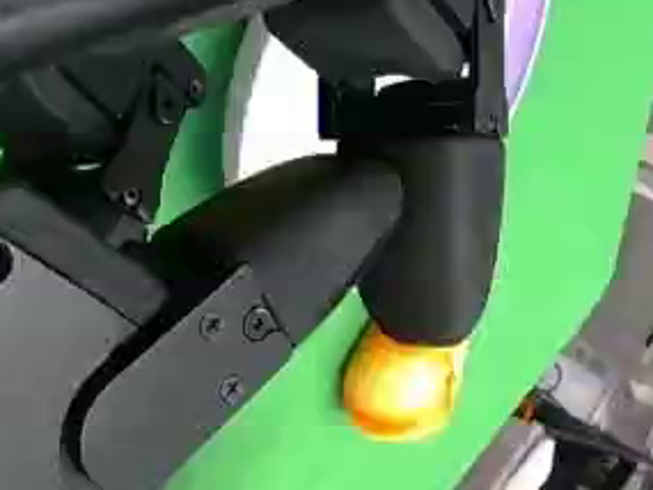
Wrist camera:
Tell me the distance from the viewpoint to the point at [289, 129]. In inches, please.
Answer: ~13.5 inches
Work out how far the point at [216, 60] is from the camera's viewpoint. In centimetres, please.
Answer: ~29.3 centimetres
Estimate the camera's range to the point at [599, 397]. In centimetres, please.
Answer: ~273.3 centimetres
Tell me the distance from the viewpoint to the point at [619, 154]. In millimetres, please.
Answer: ~718 millimetres
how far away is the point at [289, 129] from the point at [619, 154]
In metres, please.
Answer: ~0.452 metres
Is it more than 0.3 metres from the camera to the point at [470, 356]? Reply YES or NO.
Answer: YES
